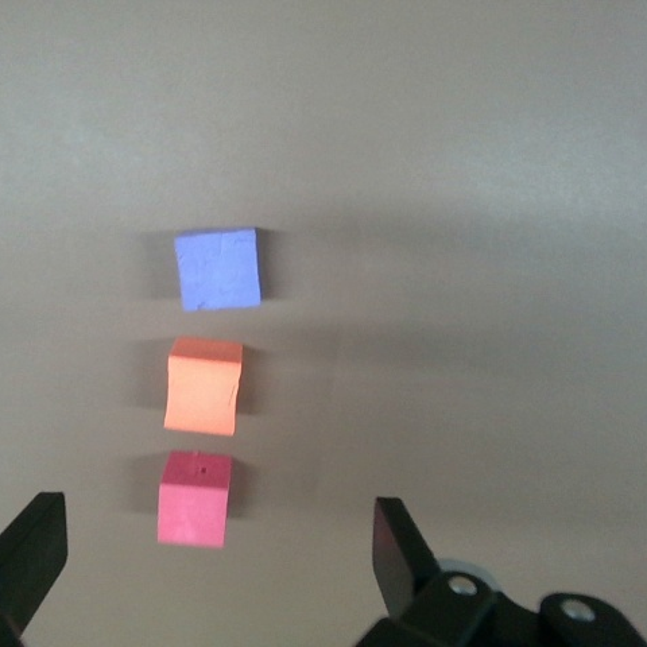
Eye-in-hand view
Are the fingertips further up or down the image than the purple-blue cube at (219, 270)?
The fingertips are further down in the image.
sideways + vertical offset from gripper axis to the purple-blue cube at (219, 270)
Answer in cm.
Move 1.7 centimeters left and 8.6 centimeters up.
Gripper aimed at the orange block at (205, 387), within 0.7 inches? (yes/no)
No
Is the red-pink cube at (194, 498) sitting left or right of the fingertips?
Left for the red-pink cube at (194, 498).
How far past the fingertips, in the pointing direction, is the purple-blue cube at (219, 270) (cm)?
24.8 centimeters in the pointing direction.
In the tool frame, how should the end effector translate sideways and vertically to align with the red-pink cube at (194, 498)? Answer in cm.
The gripper should go 4.2 centimeters left and 11.1 centimeters down.
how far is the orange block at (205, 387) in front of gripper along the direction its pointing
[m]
0.267 meters more.
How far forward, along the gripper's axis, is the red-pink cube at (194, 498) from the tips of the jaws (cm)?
28.3 centimeters or so.
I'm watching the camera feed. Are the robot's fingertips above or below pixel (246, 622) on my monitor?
The robot's fingertips appear above pixel (246, 622) in the image.
